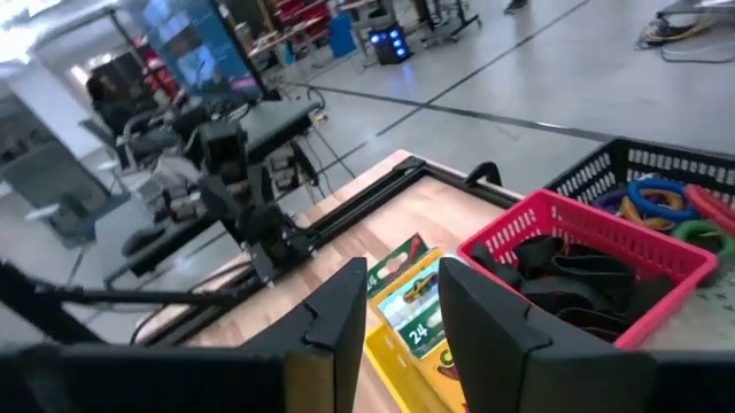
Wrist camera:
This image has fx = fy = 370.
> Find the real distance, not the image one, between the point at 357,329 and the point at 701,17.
~3.71 metres.
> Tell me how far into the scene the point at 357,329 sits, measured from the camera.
~0.08 metres.
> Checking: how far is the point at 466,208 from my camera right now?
~0.71 metres.
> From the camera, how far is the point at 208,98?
~1.22 metres.
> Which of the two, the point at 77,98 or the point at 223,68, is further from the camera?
The point at 77,98.
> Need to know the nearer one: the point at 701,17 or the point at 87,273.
The point at 701,17.
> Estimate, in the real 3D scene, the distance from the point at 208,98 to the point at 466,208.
~0.95 metres.
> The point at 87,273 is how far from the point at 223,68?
~2.93 metres.
